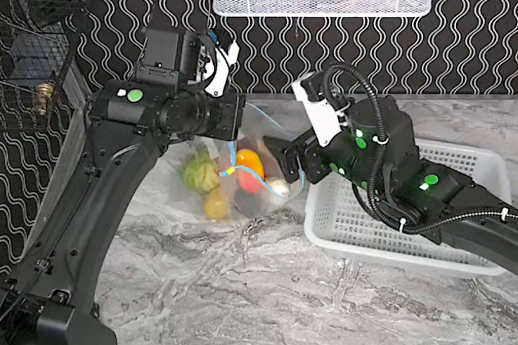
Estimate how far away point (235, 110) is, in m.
0.695
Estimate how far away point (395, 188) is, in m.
0.607
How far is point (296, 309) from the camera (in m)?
0.913
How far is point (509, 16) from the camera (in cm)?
110.6
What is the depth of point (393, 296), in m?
0.927
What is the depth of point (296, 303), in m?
0.922
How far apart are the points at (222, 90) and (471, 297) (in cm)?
57.5
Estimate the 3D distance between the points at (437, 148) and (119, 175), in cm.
67.0
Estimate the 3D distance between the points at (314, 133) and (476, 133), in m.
0.616
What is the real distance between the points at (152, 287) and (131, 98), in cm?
50.1
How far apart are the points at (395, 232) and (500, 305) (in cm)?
43.2
